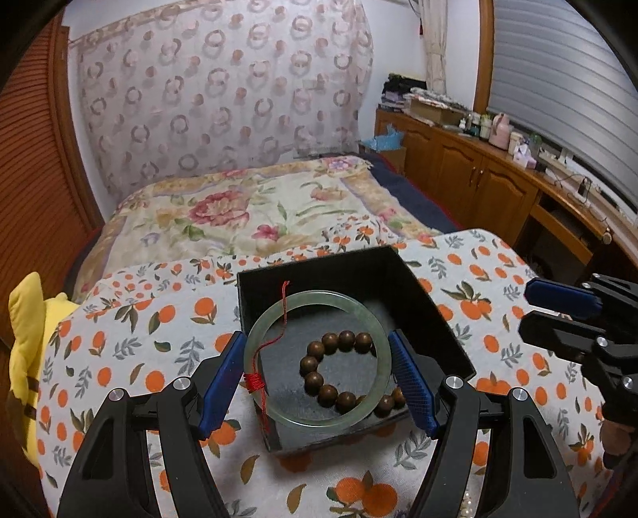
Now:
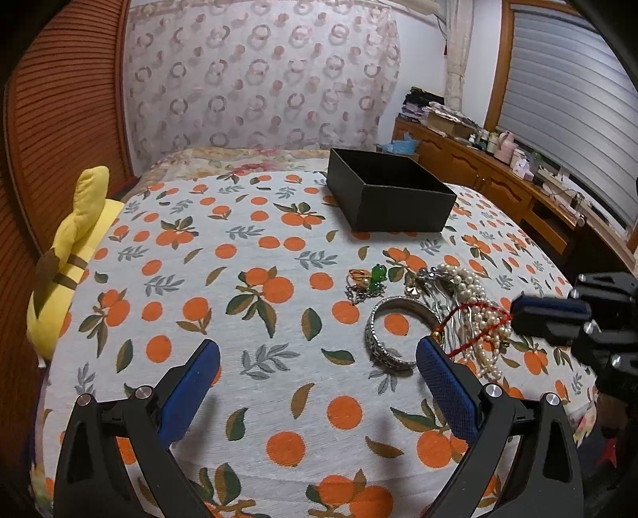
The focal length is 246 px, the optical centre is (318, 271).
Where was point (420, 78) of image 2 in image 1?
[397, 62]
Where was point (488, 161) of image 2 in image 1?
[483, 150]
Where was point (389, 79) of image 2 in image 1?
[363, 68]
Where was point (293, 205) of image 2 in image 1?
hidden
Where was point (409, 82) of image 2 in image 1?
[386, 68]
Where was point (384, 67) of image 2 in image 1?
[356, 56]
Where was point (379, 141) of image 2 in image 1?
[361, 137]
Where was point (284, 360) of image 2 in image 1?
out of view
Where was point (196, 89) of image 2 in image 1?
[155, 112]
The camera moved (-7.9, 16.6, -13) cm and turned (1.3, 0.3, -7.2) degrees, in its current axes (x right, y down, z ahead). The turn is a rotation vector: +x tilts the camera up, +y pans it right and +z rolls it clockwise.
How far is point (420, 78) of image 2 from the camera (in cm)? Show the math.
In image 1: (397, 62)
Lens distortion: too large to triangulate
Depth by eye ≈ 163.9 cm
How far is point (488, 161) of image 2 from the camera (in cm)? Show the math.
In image 1: (483, 150)
Lens distortion: too large to triangulate
Depth by eye ≈ 116.6 cm
